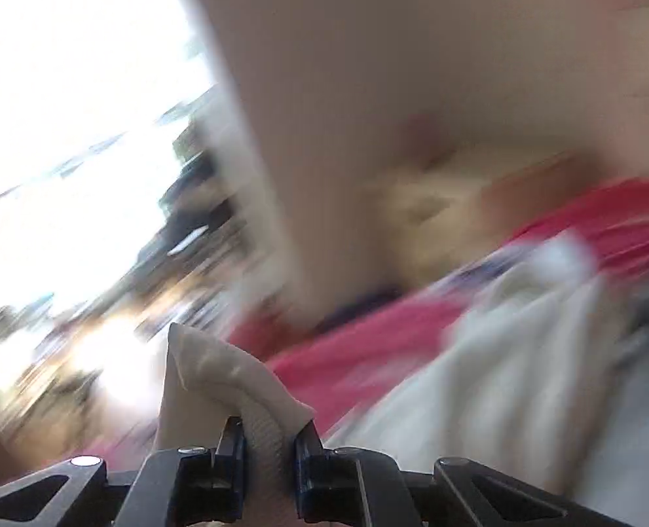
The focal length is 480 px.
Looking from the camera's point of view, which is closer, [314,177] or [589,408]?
[589,408]

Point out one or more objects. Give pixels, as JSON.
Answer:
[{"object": "bright window", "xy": [9, 138]}]

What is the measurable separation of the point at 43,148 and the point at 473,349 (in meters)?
2.82

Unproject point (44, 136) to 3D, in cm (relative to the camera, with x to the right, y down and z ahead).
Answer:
(-160.5, -78.4, 242.3)

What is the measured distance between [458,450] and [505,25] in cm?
118.6

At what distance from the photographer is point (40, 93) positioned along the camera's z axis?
237.0 centimetres

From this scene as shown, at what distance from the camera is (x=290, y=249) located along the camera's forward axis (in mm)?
1599

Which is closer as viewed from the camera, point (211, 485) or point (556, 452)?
point (211, 485)

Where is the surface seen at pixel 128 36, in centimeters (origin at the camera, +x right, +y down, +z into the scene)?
(-109.0, -135.3, 243.4)

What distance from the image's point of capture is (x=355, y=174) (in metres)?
1.62

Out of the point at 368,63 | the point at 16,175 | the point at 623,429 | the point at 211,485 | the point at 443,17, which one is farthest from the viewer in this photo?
the point at 16,175

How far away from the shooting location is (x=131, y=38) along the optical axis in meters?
2.44

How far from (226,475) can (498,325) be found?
28.5 cm

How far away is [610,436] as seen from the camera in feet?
0.75

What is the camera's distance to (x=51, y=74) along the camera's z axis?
7.761 ft

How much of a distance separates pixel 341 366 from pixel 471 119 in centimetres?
106.0

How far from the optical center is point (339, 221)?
5.342ft

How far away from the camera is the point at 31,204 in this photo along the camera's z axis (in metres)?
2.35
